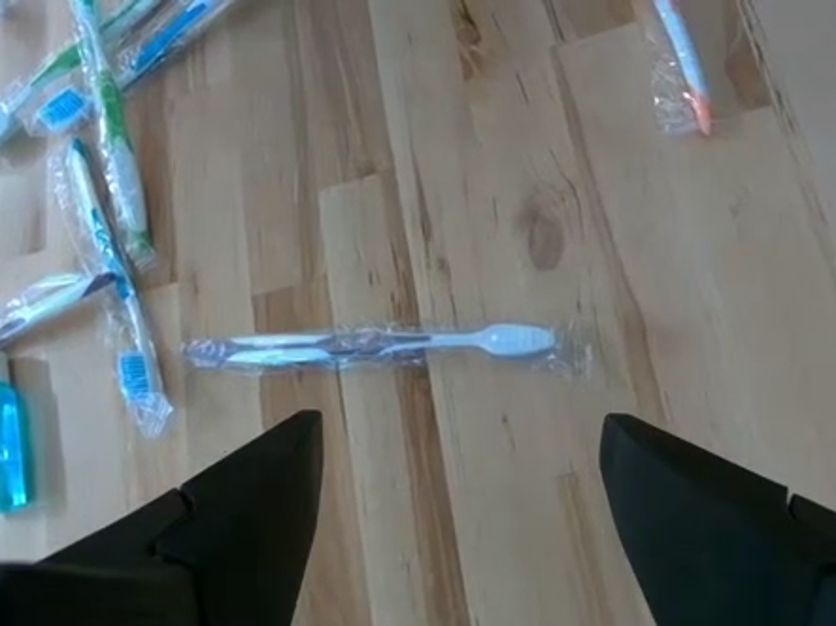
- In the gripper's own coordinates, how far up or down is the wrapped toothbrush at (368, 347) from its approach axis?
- Down by 1.9 inches
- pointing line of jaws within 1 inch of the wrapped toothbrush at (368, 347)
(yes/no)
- No
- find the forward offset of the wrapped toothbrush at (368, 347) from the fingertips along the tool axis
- 7.2 inches
